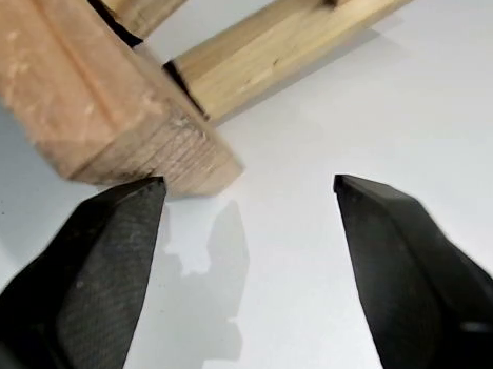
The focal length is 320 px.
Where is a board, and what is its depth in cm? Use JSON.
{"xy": [141, 148], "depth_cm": 9.1}
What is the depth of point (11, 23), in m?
0.08
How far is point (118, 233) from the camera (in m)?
0.07
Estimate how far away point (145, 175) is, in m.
0.11
